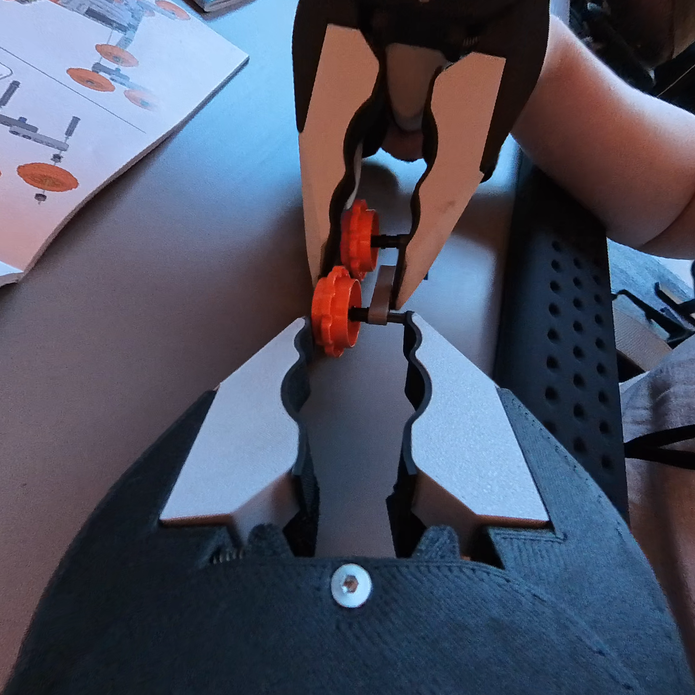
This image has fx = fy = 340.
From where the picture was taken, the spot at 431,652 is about 4 cm away.
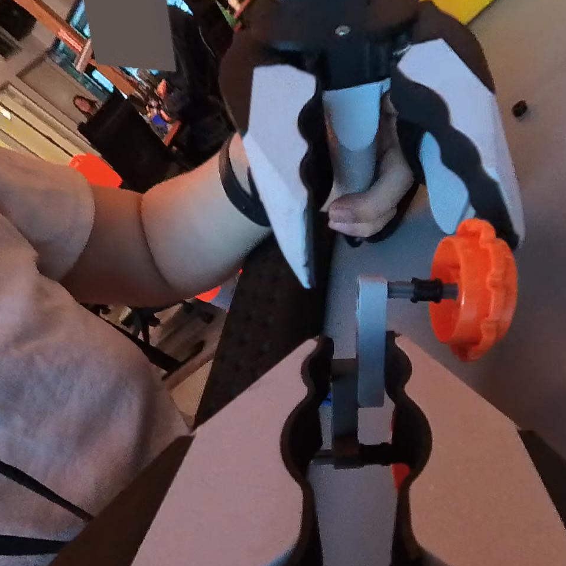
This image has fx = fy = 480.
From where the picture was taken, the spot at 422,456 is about 9 cm away.
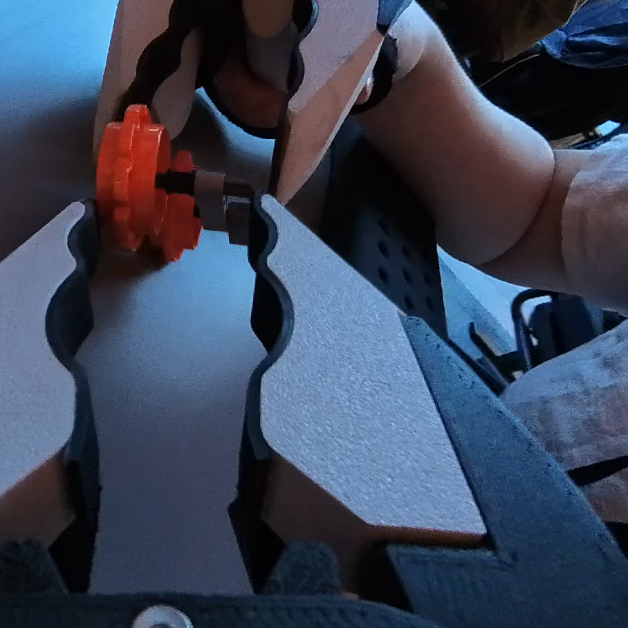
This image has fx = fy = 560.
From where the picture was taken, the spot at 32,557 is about 6 cm away.
